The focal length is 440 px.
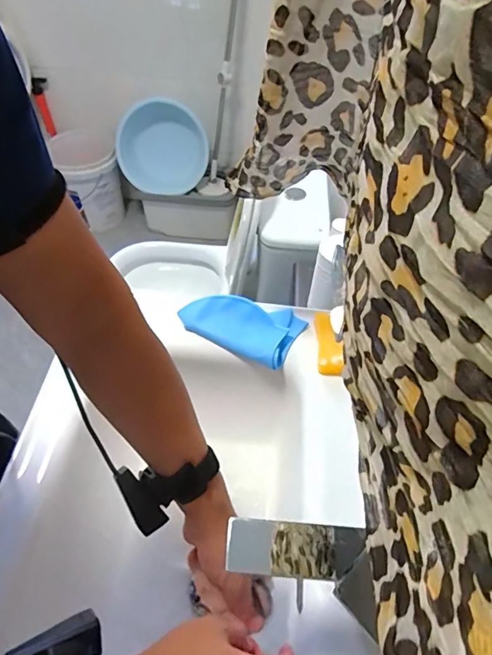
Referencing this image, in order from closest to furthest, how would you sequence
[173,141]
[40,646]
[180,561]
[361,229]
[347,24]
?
[361,229] → [40,646] → [347,24] → [180,561] → [173,141]

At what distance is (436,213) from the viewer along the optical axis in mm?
180

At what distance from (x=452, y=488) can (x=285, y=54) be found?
0.43 m

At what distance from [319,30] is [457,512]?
44.7cm

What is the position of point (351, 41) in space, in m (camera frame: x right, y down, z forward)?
(0.107, -0.292, 0.445)

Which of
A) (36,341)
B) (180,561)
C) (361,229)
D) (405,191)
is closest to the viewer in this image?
(405,191)

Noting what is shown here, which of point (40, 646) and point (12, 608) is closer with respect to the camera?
point (40, 646)

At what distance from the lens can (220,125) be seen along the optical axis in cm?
190.3

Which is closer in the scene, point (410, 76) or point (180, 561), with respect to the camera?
point (410, 76)

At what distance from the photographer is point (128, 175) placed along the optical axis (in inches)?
73.61

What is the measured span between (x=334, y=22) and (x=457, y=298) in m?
0.39

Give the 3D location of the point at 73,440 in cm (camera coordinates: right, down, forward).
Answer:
(-24.1, 15.8, 61.1)

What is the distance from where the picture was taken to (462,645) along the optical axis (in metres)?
0.18

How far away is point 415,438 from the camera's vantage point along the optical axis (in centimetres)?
23.2

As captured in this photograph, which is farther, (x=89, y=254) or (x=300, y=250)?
(x=300, y=250)

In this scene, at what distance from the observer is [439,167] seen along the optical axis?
0.19m

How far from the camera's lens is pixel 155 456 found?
1.440ft

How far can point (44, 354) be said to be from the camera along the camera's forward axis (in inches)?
60.63

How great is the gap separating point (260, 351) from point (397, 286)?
17.78 inches

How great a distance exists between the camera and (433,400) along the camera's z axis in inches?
7.97

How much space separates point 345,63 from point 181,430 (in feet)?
1.37

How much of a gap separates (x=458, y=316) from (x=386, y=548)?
195 mm

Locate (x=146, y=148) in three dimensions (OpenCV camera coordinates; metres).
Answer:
(-0.427, -0.763, 1.863)
